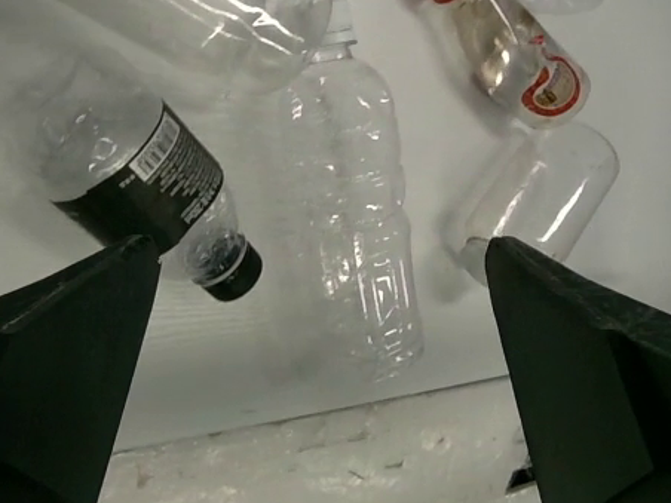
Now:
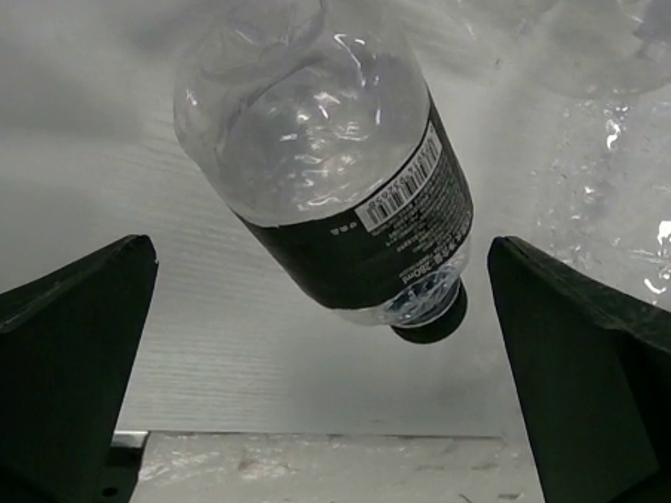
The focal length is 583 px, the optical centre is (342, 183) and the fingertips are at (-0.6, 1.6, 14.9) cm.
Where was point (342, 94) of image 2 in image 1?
[98, 110]
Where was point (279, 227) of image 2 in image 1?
[86, 193]
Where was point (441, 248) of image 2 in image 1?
[204, 193]
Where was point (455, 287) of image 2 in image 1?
[239, 243]
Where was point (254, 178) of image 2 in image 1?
[58, 173]
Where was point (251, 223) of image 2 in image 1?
[63, 201]
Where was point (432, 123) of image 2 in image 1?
[168, 113]
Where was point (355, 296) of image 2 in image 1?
[157, 239]
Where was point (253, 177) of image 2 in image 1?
[56, 173]
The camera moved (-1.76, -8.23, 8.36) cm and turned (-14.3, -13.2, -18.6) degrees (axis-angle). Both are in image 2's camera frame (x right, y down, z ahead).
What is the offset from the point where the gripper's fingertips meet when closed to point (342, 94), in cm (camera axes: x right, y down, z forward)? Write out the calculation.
Same point in image 1: (98, 110)
Lens distortion: small
With the camera's turn undone = (98, 110) rotated by (14.3, 13.2, 18.6) degrees = (290, -90)
Disparity in y = -90 − 94 = -184 px
Pixels from centre = -90 − 183 = -273 px
Depth = (focal length × move down − pixels from centre × move ahead) ÷ disparity = (583 × (-8.23) − (-273) × 8.36) ÷ (-184) = (-4798.09 − (-2282.28)) ÷ (-184) = -2515.81 ÷ (-184) = 13.7 cm
Right of the camera = (x − centre x) × depth ÷ focal length = (342 − 342) × 13.7 ÷ 583 = 0.0 cm
Down from the camera = (y − centre y) × depth ÷ focal length = (94 − 183) × 13.7 ÷ 583 = -2.1 cm
From the fingertips = (right, down, depth) − fingertips = (0.0, -2.1, 13.7) − (-0.6, 1.6, 14.9) = (0.6, -3.7, -1.2) cm
Between the fingers? no
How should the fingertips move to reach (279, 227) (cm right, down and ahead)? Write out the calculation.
Same point in image 1: (86, 193)
Lens distortion: small
With the camera's turn undone = (86, 193) rotated by (14.3, 13.2, 18.6) degrees = (258, -9)
Disparity in y = -9 − 227 = -236 px
Pixels from centre = -9 − 183 = -192 px
Depth = (focal length × move down − pixels from centre × move ahead) ÷ disparity = (583 × (-8.23) − (-192) × 8.36) ÷ (-236) = (-4798.09 − (-1605.12)) ÷ (-236) = -3192.97 ÷ (-236) = 13.5 cm
Right of the camera = (x − centre x) × depth ÷ focal length = (279 − 342) × 13.5 ÷ 583 = -1.5 cm
Down from the camera = (y − centre y) × depth ÷ focal length = (227 − 183) × 13.5 ÷ 583 = 1.0 cm
From the fingertips = (right, down, depth) − fingertips = (-1.5, 1.0, 13.5) − (-0.6, 1.6, 14.9) = (-0.9, -0.6, -1.4) cm
Between the fingers? maybe
